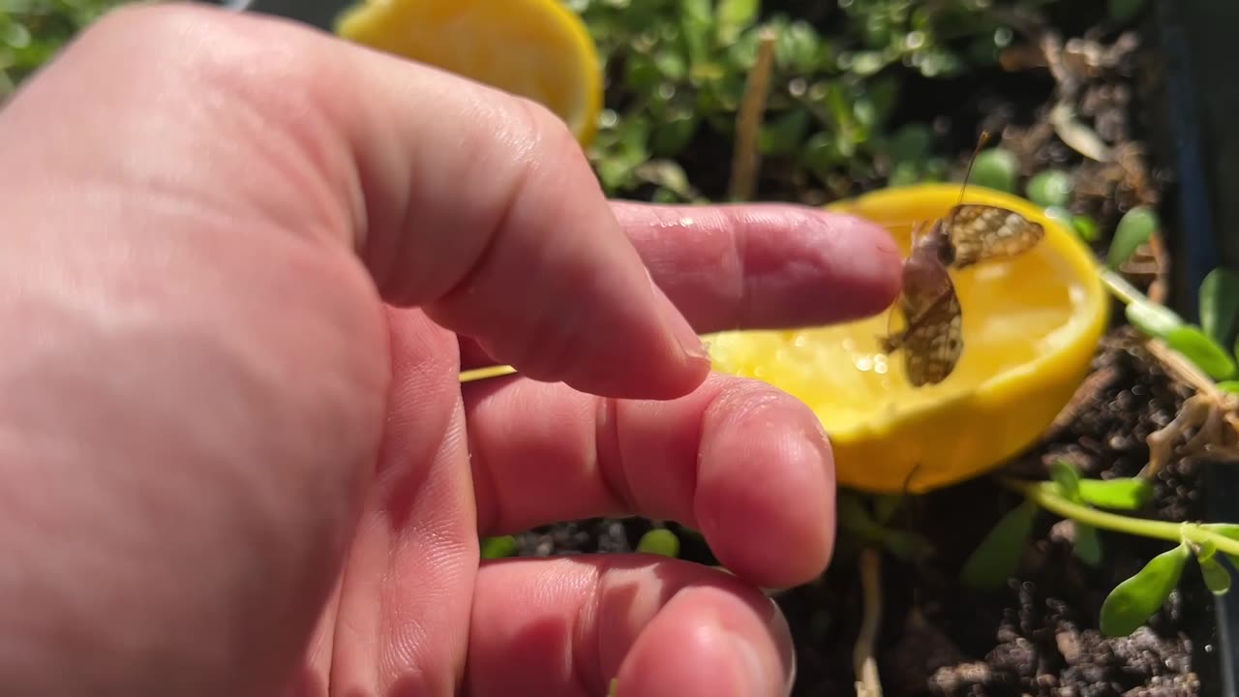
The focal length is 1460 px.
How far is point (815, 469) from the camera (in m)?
0.189
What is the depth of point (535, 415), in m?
0.224
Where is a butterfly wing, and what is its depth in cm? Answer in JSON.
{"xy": [928, 321], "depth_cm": 23.7}
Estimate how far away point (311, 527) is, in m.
0.160
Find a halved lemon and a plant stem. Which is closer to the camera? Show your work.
Halved lemon: at (989, 378), depth: about 23.7 cm
Plant stem: at (751, 119), depth: about 27.4 cm
Comparison: 23.7 < 27.4
Closer: halved lemon
